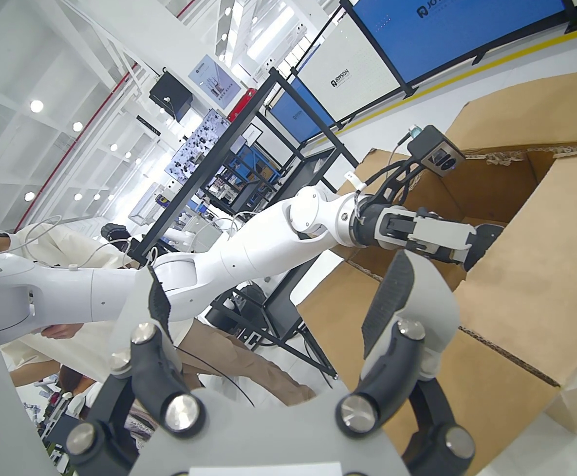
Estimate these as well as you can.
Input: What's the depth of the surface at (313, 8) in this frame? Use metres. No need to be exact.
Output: 3.6 m
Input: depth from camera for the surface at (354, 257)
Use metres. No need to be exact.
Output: 0.4 m
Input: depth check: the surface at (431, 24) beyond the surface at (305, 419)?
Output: Yes
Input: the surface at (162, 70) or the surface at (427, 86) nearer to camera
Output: The surface at (427, 86)
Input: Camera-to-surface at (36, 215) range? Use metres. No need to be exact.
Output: 4.0 m
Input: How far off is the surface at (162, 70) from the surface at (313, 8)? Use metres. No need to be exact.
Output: 2.7 m
